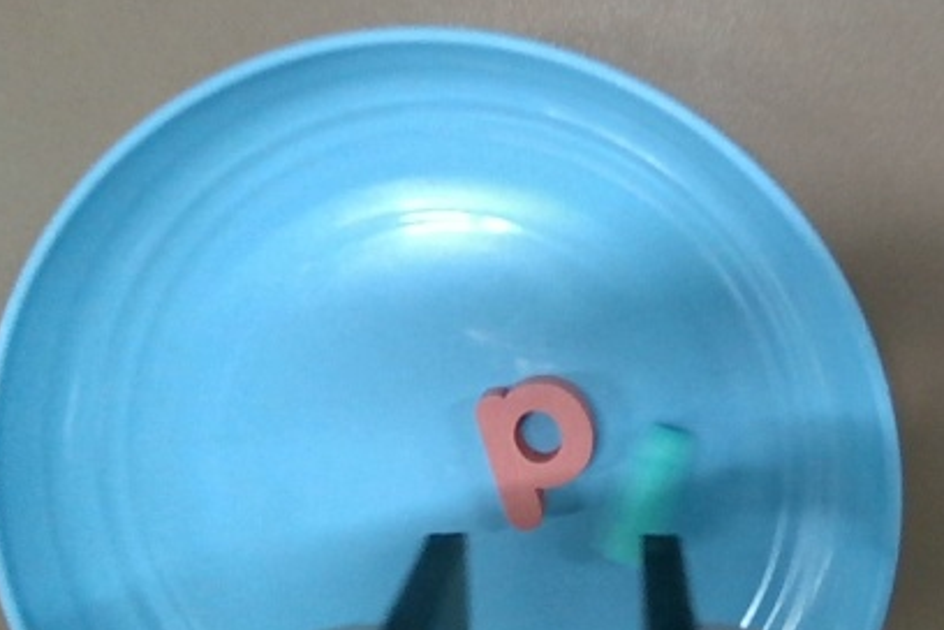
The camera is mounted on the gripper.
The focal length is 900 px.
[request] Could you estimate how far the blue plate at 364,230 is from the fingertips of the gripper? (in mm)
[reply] 88 mm.
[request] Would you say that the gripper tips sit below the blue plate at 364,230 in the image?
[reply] Yes.
